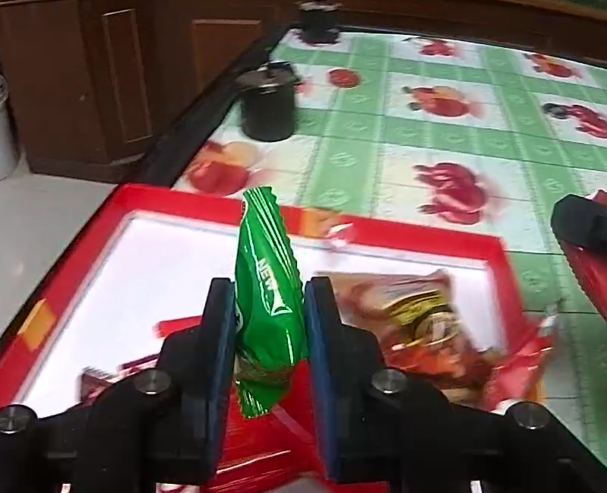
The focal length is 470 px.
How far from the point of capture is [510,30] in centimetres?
119.1

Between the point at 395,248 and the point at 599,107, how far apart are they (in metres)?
0.448

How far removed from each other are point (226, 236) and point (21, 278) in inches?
48.81

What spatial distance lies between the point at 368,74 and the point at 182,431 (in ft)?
1.846

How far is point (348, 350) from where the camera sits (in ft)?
0.304

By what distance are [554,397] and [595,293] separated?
100mm

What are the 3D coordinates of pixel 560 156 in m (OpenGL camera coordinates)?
(0.268, 0.082, -0.428)

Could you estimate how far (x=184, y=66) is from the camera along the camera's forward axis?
144.2 centimetres

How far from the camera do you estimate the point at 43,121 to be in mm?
1482

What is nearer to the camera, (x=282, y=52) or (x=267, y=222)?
(x=267, y=222)

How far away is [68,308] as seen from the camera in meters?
0.248

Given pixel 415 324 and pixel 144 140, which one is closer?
pixel 415 324

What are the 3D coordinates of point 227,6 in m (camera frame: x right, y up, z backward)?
(-0.228, 0.728, -1.284)

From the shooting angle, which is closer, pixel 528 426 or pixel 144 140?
pixel 528 426

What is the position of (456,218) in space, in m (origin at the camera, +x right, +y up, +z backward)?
(0.121, 0.019, -0.355)

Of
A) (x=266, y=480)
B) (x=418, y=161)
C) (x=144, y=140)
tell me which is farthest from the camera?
(x=144, y=140)

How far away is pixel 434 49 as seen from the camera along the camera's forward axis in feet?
2.132

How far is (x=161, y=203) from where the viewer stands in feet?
1.020

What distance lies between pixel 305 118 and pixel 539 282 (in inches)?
11.31

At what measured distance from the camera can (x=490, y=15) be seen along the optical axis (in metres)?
1.173

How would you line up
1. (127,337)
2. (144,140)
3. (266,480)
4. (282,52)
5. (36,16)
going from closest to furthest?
(266,480) < (127,337) < (282,52) < (36,16) < (144,140)

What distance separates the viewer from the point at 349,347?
0.093 meters

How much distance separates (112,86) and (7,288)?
2.486 feet
